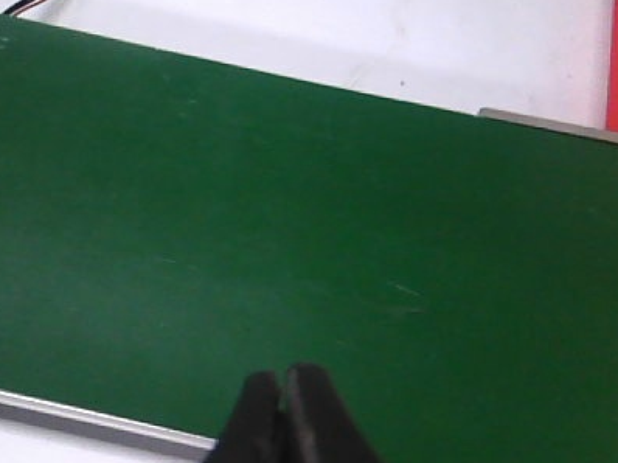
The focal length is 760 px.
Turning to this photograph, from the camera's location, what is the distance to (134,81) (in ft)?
1.007

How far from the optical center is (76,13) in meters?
0.401

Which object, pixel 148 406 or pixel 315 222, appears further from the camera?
pixel 315 222

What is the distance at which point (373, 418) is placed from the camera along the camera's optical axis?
0.264 meters

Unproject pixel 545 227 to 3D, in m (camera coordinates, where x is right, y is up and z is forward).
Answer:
(0.091, 0.002, 0.297)

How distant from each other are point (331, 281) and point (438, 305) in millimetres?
40

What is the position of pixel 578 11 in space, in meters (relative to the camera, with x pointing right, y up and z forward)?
(0.149, 0.121, 0.429)

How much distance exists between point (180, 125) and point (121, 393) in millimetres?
107

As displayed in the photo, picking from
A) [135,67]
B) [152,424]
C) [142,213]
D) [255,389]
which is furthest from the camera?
[135,67]

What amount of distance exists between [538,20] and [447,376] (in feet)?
0.783

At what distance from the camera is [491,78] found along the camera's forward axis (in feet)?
1.334

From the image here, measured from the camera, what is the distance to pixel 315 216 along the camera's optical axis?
0.955 feet

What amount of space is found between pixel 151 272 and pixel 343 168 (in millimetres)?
85

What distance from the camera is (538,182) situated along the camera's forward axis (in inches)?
11.98

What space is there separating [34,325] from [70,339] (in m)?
0.014

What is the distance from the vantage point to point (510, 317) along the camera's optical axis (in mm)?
282

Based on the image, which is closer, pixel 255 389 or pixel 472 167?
pixel 255 389

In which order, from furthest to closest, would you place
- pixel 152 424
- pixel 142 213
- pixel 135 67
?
1. pixel 135 67
2. pixel 142 213
3. pixel 152 424

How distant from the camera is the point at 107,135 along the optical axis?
297mm

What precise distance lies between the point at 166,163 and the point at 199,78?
4.1cm

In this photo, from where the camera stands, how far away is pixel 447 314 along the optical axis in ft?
0.920

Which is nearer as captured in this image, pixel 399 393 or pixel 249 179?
pixel 399 393

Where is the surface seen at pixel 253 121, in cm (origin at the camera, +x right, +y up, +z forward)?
(-2.2, 4.4, 30.4)
